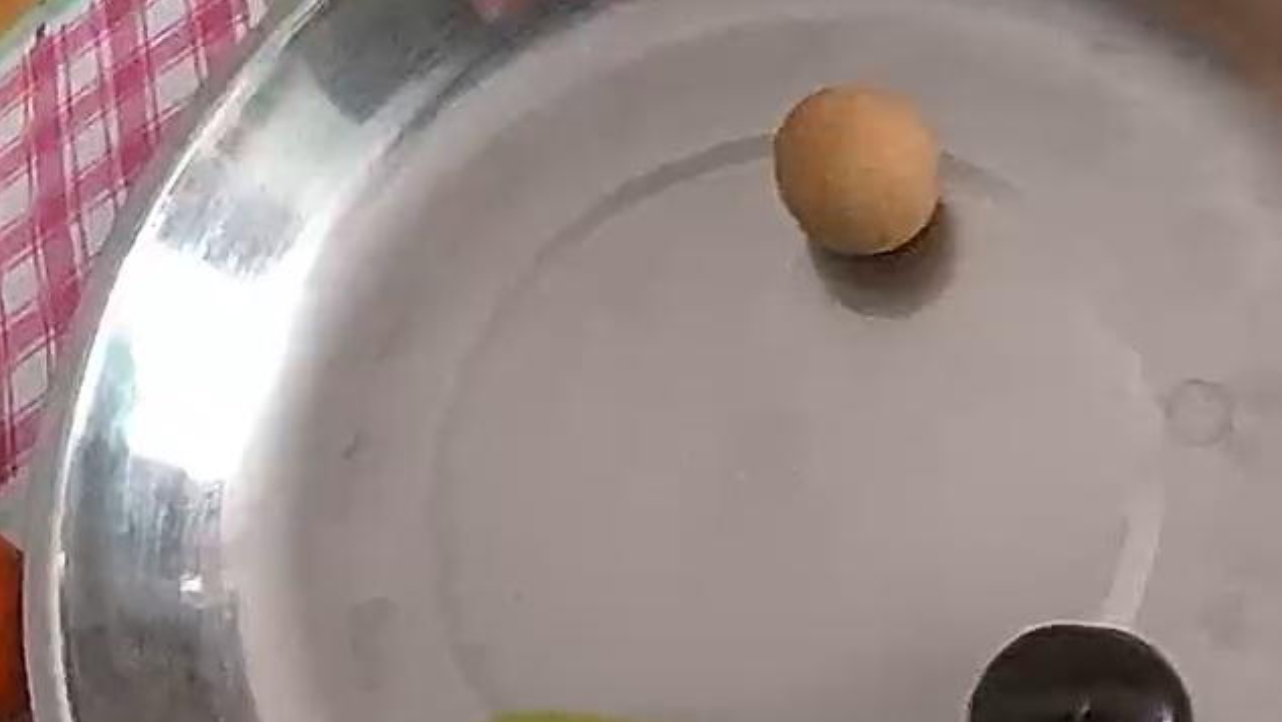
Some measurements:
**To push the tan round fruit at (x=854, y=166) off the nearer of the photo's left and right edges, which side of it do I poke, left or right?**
Left

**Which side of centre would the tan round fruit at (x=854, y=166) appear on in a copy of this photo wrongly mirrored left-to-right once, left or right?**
Left

